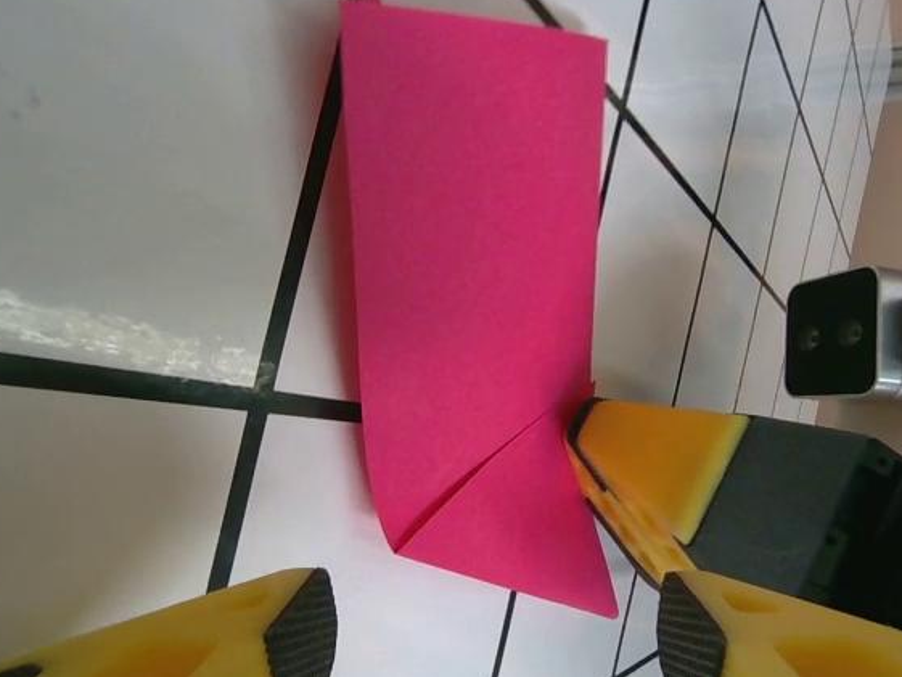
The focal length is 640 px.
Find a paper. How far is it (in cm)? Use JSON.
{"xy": [475, 283], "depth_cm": 14.1}
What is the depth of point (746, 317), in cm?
33.9
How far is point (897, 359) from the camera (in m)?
0.192
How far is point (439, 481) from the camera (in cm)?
14.3
